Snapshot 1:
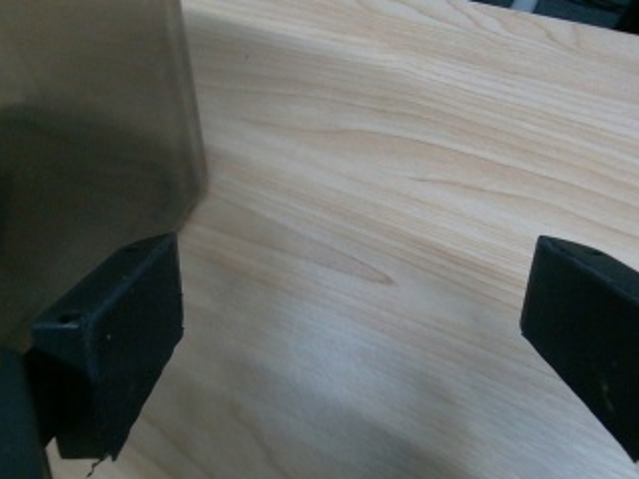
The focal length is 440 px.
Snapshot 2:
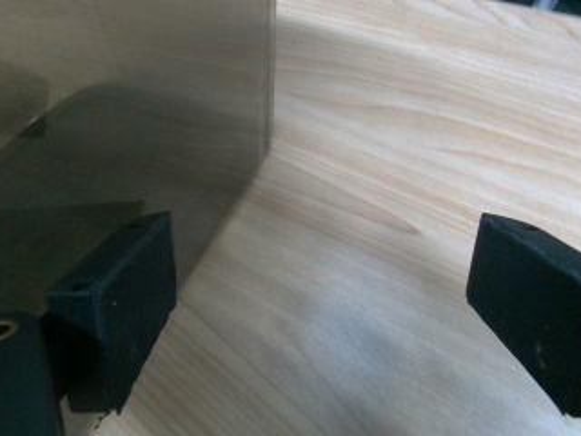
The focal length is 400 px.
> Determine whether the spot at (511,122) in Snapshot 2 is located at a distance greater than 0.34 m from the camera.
No.
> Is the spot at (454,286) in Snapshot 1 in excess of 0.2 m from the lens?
No.
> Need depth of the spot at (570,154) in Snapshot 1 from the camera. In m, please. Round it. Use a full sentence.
The range from the camera to the spot at (570,154) in Snapshot 1 is 0.18 m.
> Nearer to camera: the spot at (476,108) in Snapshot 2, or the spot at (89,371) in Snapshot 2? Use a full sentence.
Of the two, the spot at (476,108) in Snapshot 2 and the spot at (89,371) in Snapshot 2, the one nearest the camera is the spot at (89,371) in Snapshot 2.
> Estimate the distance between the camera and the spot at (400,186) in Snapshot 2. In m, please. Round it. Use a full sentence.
From the look of it, the spot at (400,186) in Snapshot 2 is 0.16 m from the camera.
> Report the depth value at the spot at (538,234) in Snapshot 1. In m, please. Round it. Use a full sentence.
From the lens, the spot at (538,234) in Snapshot 1 is about 0.16 m away.
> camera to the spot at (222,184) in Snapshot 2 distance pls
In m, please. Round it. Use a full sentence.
Measured from the camera, the spot at (222,184) in Snapshot 2 is 0.17 m away.
